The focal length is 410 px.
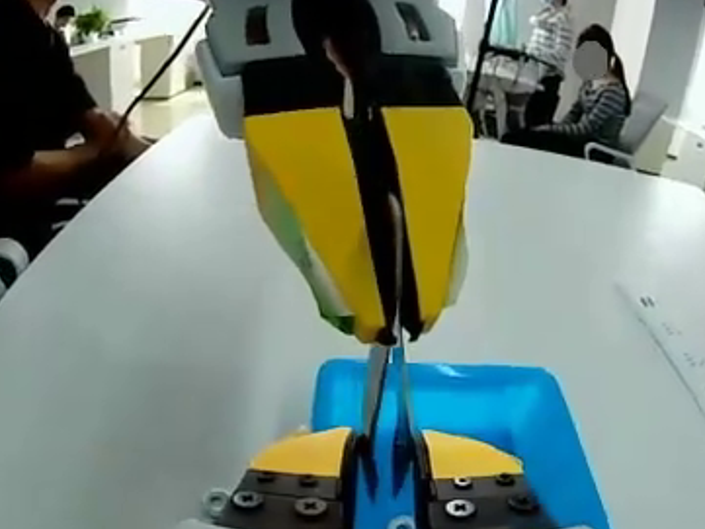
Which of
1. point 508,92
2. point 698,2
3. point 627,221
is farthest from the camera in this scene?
point 698,2

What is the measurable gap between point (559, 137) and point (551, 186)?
1565 mm

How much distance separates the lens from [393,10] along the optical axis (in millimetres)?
107

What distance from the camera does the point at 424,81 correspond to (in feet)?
0.304

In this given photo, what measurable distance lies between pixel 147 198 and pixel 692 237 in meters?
0.774

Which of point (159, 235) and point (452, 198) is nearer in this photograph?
point (452, 198)

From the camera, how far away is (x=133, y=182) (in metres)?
0.444

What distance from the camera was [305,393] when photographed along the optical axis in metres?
0.235

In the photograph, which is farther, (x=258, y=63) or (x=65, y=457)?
(x=65, y=457)

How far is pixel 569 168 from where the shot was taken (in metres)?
0.669

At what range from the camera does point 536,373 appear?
0.634 ft

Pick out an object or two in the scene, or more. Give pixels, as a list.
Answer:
- tweezers (383, 358)

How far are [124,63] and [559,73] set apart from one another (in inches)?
127.87

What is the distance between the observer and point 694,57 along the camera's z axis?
8.768ft

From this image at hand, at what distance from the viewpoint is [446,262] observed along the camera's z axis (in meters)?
0.074

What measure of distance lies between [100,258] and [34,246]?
1.534ft

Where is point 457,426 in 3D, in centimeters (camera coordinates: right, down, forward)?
(5.7, 9.0, 21.1)

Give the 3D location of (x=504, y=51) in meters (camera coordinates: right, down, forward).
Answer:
(0.660, -0.944, 1.565)
